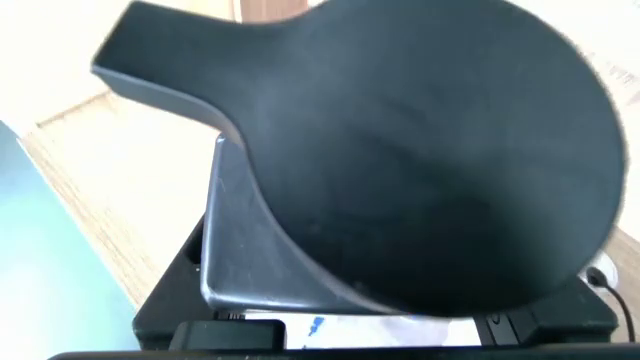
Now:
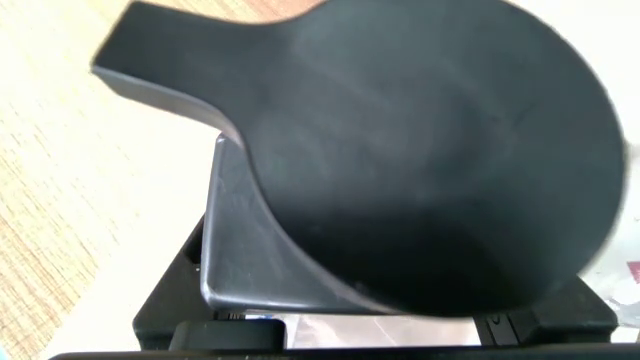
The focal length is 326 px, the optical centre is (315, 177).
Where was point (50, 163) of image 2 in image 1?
[175, 240]
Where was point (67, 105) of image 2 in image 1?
[182, 205]
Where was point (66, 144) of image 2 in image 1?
[183, 228]
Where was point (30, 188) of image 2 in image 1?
[166, 256]
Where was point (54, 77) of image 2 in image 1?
[174, 188]
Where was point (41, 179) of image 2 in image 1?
[171, 250]
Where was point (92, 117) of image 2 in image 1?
[196, 211]
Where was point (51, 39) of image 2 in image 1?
[171, 165]
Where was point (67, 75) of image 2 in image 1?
[181, 186]
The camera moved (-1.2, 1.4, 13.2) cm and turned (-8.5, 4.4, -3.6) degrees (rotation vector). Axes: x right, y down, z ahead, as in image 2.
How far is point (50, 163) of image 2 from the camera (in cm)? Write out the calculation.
Same point in image 1: (175, 240)
Lens distortion: small
Corrected for the turn = (175, 240) rotated by (8.5, -4.4, 3.6) degrees = (144, 182)
Disparity in x = 144 - 50 = 94 px
Pixels from centre = 144 - 315 = -171 px
Depth = (focal length * move right - pixels from centre * move ahead) / disparity = (326 * (-1.2) - (-171) * 13.2) / 94 = (-391.2 - (-2257.2)) / 94 = 1866 / 94 = 19.9 cm
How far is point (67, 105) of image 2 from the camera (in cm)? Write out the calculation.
Same point in image 1: (182, 205)
Lens distortion: small
Corrected for the turn = (182, 205) rotated by (8.5, -4.4, 3.6) degrees = (152, 147)
Disparity in x = 152 - 67 = 85 px
Pixels from centre = 152 - 315 = -163 px
Depth = (focal length * move right - pixels from centre * move ahead) / disparity = (326 * (-1.2) - (-163) * 13.2) / 85 = (-391.2 - (-2151.6)) / 85 = 1760.4 / 85 = 20.7 cm
